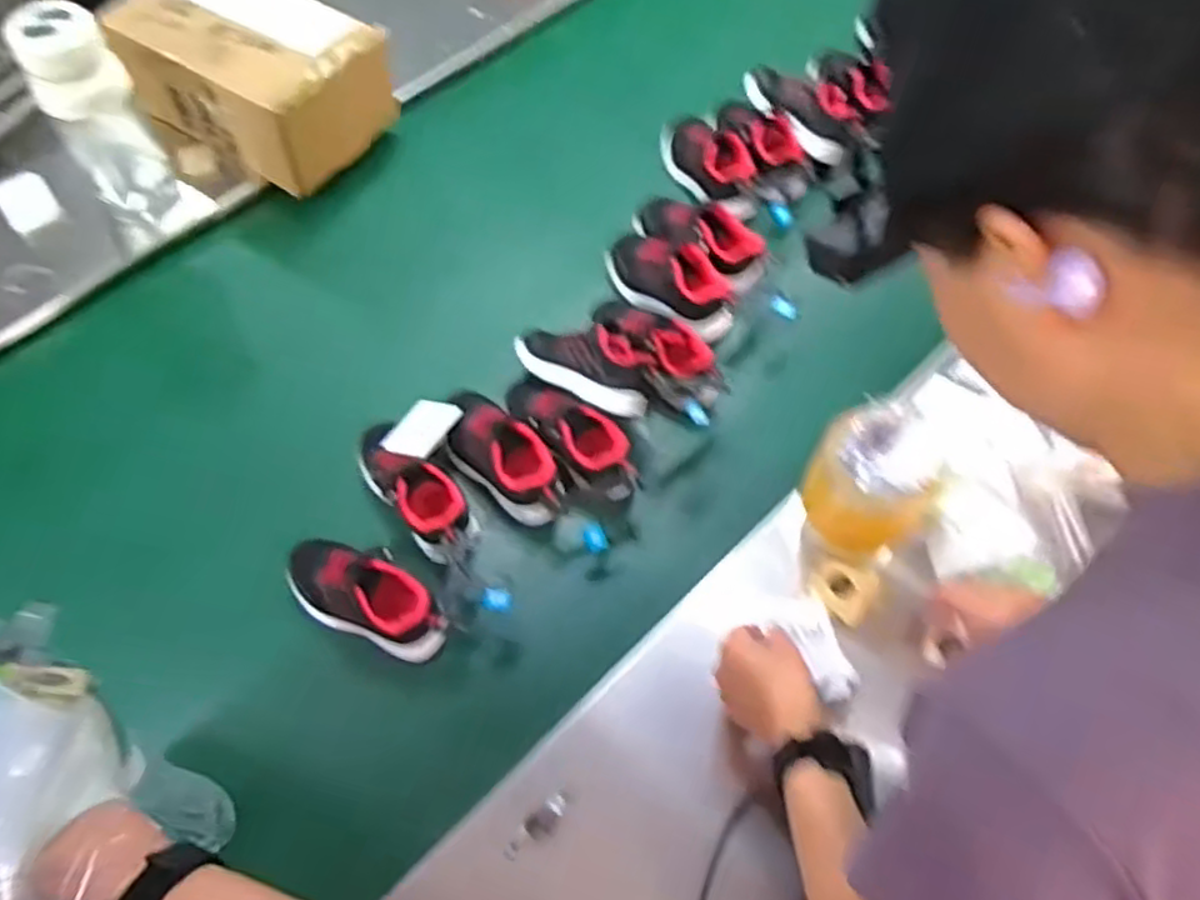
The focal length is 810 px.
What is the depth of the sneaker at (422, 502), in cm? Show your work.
Opposite edges: (366, 430), (463, 546)
True size across the view ≈ 15.4 cm
Size in the image = sqrt((463 - 366)^2 + (546 - 430)^2) = 151 px
Distance from the camera = focal length * true size / size in the image = 810 * 15.4 / 151 = 82.6 cm
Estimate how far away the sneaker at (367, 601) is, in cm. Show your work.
Opposite edges: (287, 559), (448, 632)
True size across the view ≈ 17.2 cm
Size in the image = sqrt((448 - 287)^2 + (632 - 559)^2) = 177 px
Distance from the camera = focal length * true size / size in the image = 810 * 17.2 / 177 = 78.7 cm
